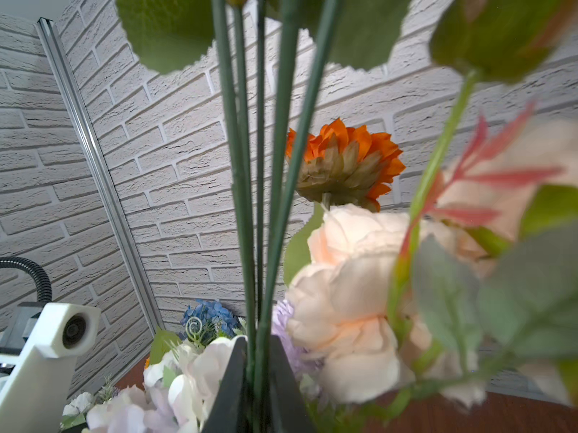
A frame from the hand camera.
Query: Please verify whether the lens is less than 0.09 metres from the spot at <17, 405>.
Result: No.
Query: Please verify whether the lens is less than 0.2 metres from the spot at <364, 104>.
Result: No.
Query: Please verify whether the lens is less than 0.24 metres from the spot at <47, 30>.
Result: No.
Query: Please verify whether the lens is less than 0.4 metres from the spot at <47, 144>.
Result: No.
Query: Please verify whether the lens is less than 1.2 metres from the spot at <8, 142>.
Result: Yes.
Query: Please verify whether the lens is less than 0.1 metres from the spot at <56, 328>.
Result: No.
